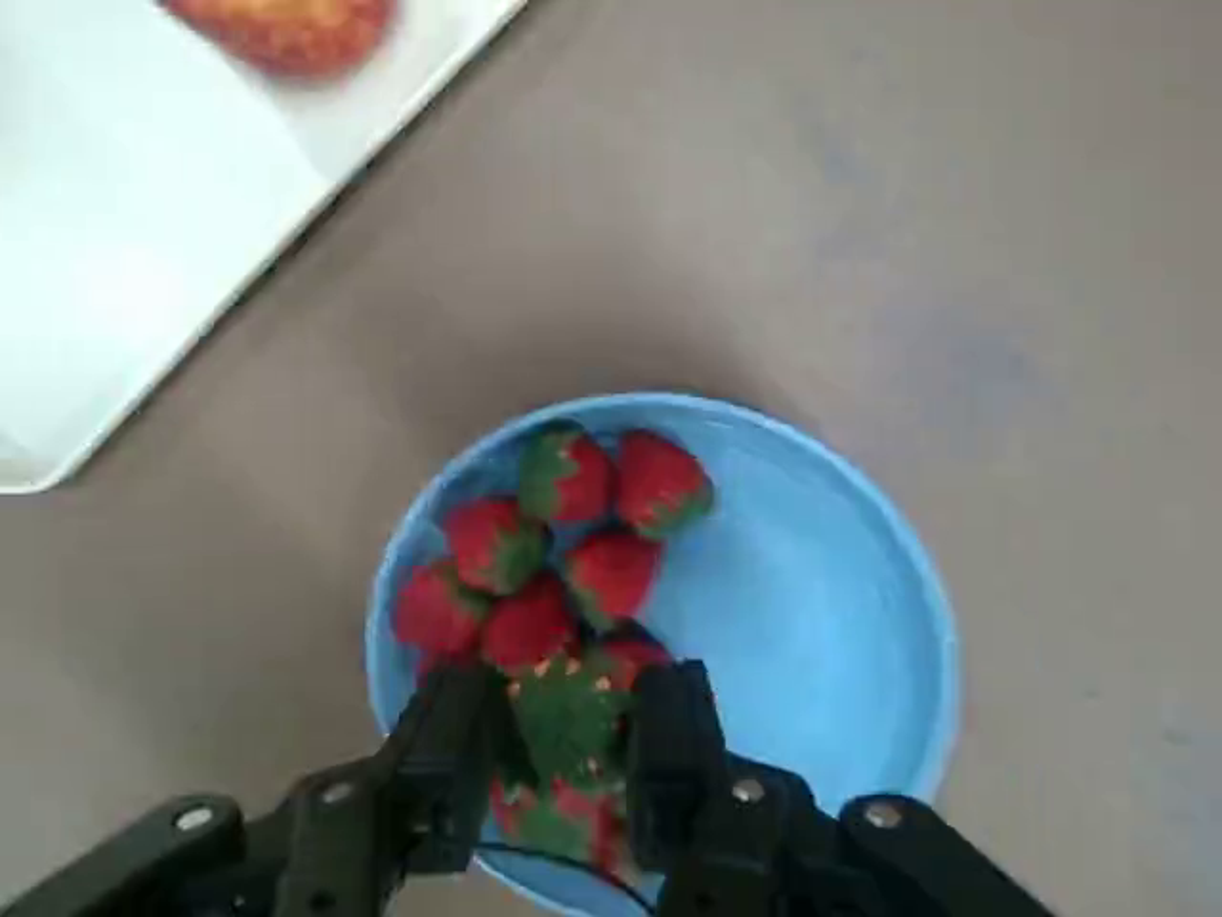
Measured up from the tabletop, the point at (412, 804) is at 161 millimeters.
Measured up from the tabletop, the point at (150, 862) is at 184 millimeters.
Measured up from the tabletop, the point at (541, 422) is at 23 millimeters.
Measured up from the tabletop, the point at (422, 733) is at 151 millimeters.
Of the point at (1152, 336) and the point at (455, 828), the point at (1152, 336) is lower.
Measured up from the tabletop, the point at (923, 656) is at 19 millimeters.
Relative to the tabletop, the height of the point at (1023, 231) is 0 millimeters.
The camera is 251 millimeters above the tabletop.
